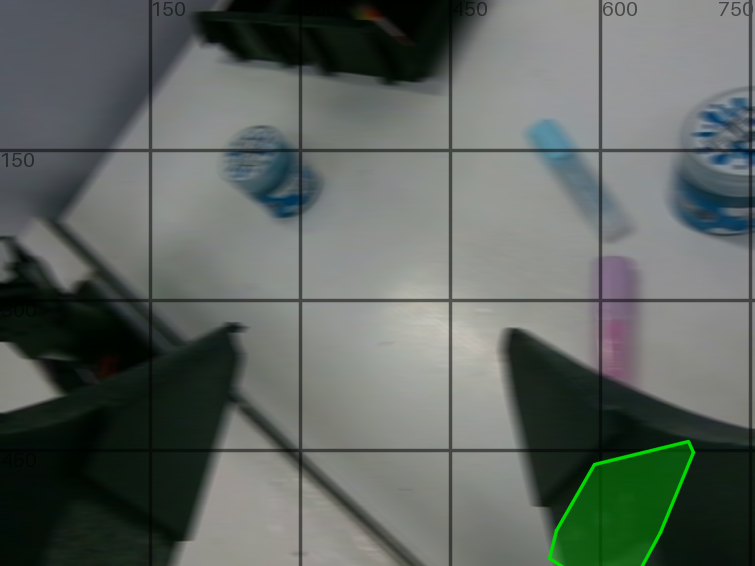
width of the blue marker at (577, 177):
23mm
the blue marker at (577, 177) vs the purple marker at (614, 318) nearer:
The purple marker
